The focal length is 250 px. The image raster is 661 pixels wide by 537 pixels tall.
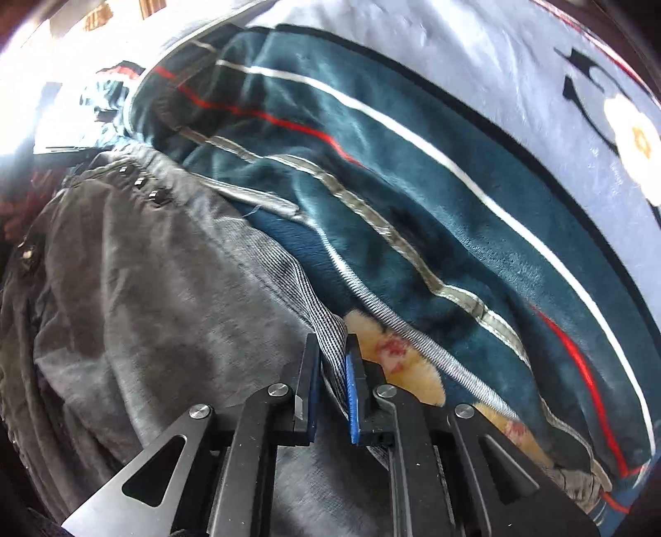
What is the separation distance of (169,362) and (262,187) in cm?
11.4

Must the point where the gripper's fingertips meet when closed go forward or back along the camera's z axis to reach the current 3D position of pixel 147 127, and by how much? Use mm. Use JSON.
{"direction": "forward", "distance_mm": 22}

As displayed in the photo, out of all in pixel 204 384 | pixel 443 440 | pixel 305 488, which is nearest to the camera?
pixel 443 440

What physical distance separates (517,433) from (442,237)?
12.3cm

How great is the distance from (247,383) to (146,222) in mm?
131

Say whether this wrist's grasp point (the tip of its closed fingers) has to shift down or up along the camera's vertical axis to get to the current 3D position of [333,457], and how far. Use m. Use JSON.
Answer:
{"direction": "down", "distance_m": 0.048}

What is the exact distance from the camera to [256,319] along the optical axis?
12.5 cm

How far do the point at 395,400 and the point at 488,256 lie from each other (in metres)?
0.086

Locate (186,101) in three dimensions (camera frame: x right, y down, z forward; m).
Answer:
(-0.119, -0.145, 0.150)

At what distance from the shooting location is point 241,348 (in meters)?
0.119

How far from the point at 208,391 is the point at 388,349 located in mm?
92

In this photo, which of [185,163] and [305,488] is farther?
[185,163]

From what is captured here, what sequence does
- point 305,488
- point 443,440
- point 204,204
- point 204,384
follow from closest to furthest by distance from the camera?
point 443,440 → point 305,488 → point 204,384 → point 204,204

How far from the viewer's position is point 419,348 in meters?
0.114

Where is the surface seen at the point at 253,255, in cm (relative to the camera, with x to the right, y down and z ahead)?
(-4.0, -1.1, 13.1)

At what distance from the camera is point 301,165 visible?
0.140 m

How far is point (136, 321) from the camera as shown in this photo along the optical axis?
11.5 cm

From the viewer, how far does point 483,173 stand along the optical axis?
102 millimetres

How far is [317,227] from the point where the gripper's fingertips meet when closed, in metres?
0.062

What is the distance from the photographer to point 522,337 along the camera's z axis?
0.346ft

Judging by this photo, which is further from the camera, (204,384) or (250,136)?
(250,136)

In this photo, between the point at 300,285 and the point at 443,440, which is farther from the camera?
the point at 300,285

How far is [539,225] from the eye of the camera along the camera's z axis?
94mm

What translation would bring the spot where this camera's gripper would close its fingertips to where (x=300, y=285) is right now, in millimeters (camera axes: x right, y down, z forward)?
(-14, -32, -9)

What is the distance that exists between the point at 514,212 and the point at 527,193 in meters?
0.014

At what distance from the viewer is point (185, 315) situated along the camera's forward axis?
124 millimetres

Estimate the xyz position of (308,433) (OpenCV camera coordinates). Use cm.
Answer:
(-0.6, 4.5, 6.2)
